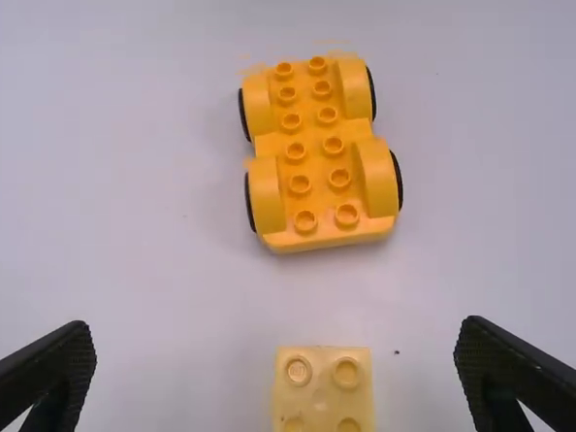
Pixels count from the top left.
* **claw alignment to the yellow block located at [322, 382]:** right: 2 centimetres; down: 3 centimetres
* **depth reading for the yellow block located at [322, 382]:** 12 centimetres
